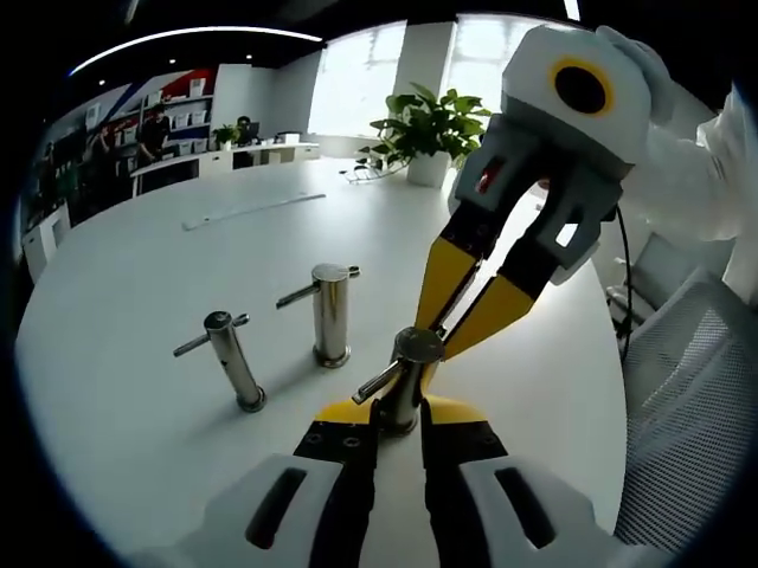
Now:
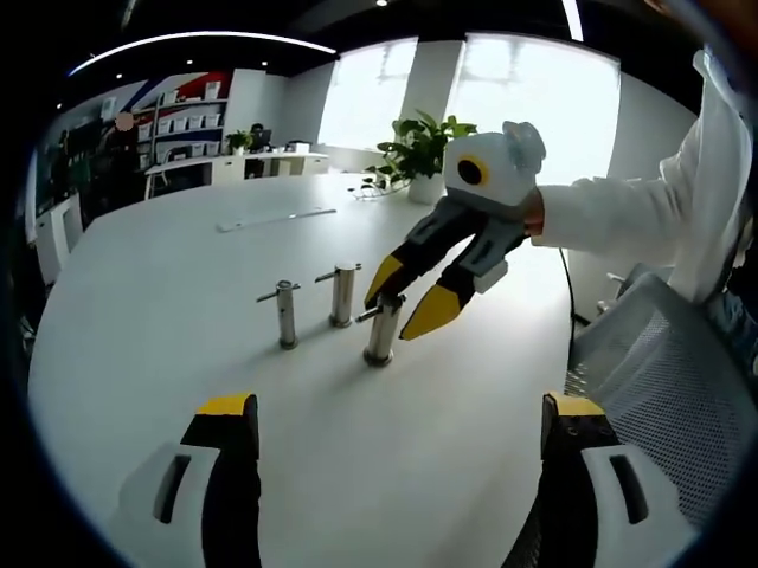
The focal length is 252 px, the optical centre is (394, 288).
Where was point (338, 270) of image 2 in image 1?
[318, 282]
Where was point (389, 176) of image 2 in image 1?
[385, 156]
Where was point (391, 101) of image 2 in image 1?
[381, 85]
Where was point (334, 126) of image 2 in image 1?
[323, 114]
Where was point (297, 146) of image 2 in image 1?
[287, 136]
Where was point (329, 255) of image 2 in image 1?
[319, 249]
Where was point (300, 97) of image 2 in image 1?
[287, 88]
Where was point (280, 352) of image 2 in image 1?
[240, 416]
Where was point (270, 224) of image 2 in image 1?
[245, 215]
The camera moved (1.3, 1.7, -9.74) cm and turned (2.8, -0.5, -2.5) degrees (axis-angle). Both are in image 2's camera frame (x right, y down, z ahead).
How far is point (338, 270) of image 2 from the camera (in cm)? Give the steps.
Same point in image 1: (318, 282)
Lens distortion: small
Without the rotation = (318, 282) rotated by (-2.8, 0.5, 2.5) degrees = (320, 291)
Disparity in y = 291 - 270 = 21 px
Pixels from centre = 291 - 288 = 3 px
Depth = (focal length · move down - pixels from centre · move ahead) / disparity = (252 · 1.7 - 3 · (-9.74)) / 21 = (428.4 - (-29.22)) / 21 = 457.62 / 21 = 21.8 cm
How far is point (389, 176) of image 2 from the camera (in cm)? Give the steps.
Same point in image 1: (385, 156)
Lens distortion: too large to triangulate
Estimated depth ≈ 79.9 cm
